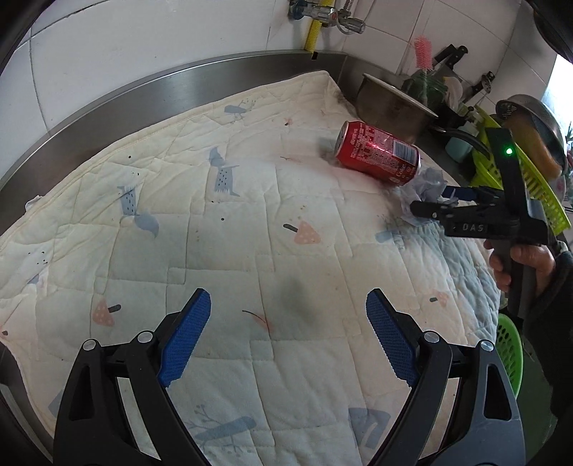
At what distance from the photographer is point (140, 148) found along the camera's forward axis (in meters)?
0.180

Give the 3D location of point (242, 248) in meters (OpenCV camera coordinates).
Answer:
(-0.041, 0.014, 0.194)

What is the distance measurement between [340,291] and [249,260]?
85 millimetres

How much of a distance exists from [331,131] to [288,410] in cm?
38.8

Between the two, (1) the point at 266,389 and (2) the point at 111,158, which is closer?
(1) the point at 266,389

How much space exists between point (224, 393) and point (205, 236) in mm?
136

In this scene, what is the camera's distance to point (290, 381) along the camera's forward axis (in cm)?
13.8

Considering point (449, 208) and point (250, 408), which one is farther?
point (449, 208)

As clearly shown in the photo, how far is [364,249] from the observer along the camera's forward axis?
21.8cm

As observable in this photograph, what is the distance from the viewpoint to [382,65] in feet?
1.369

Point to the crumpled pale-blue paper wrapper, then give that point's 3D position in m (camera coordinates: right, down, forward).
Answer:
(424, 188), at (0.165, -0.053, 0.228)

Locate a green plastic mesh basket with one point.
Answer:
[508, 353]

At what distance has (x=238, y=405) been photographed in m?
0.120

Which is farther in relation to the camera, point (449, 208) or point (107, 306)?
point (449, 208)

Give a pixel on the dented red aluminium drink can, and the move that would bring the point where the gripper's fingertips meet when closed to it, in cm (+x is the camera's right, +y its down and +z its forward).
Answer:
(379,157), offset (11.1, -12.6, 11.3)

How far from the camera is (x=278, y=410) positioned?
0.403ft

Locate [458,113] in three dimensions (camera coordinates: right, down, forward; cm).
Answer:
(49.1, -34.3, 42.5)

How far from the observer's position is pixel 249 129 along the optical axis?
0.969 feet

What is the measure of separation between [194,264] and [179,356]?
0.116 meters

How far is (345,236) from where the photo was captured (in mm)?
223
